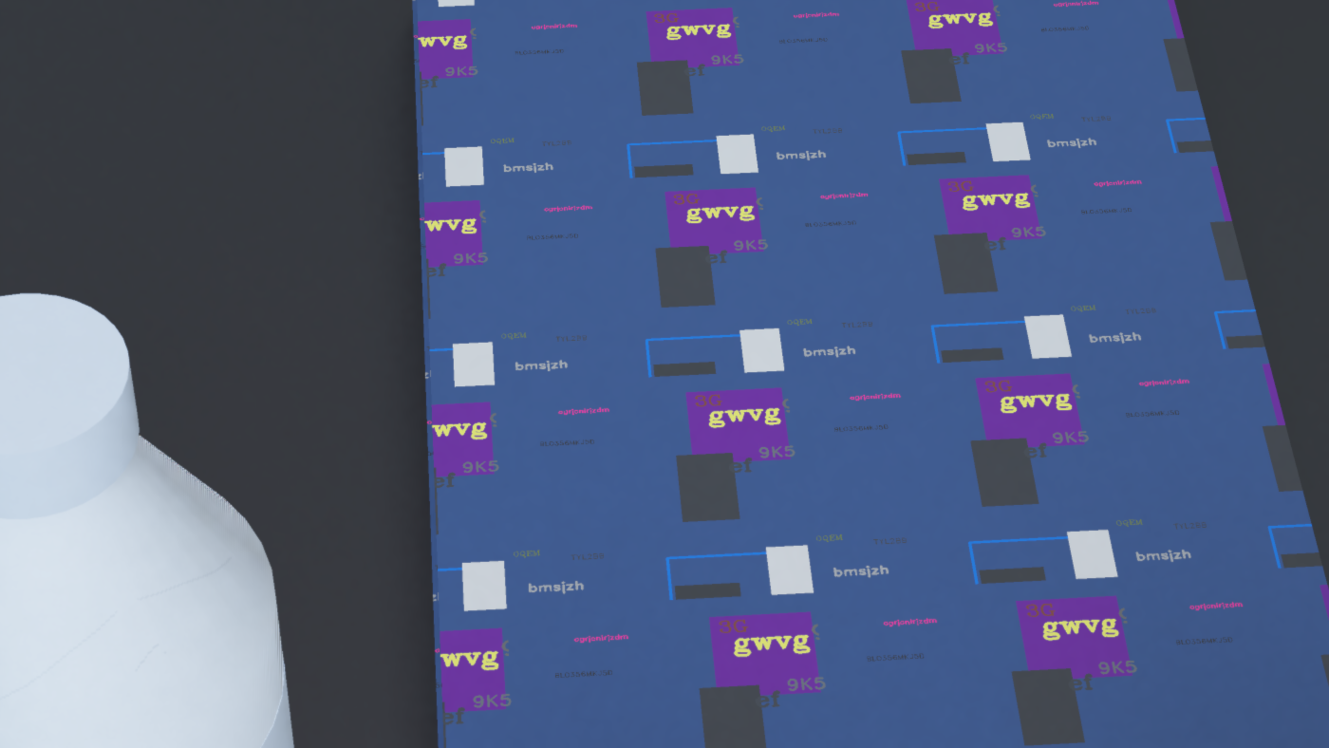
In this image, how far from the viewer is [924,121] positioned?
726mm

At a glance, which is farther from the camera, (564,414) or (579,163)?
(579,163)

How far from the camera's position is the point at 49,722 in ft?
1.61

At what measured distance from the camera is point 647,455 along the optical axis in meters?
0.66

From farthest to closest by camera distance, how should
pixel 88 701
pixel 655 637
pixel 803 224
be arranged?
pixel 803 224 > pixel 655 637 > pixel 88 701

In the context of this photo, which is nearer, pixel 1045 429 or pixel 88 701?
pixel 88 701

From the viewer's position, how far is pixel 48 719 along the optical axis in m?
0.49

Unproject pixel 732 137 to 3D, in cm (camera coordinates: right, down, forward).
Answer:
(1.4, -4.8, 72.3)

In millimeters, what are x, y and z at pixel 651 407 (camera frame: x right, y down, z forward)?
(-2, 6, 671)

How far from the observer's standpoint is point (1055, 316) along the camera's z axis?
68.8cm

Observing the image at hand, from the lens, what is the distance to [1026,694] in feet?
2.05

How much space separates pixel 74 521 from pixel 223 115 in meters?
0.29

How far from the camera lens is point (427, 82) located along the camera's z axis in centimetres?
73.4

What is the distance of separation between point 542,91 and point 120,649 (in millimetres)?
265

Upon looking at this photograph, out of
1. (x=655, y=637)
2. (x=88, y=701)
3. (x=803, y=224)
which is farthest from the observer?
(x=803, y=224)

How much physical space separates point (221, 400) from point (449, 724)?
11.3 cm

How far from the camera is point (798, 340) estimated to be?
683 millimetres

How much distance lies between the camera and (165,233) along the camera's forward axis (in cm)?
73.4

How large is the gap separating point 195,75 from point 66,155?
1.40 inches

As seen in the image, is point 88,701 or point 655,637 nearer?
point 88,701

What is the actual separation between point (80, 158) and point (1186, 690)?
270 millimetres

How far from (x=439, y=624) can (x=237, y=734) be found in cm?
12.8

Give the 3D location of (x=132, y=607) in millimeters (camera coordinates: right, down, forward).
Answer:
(-74, 32, 490)
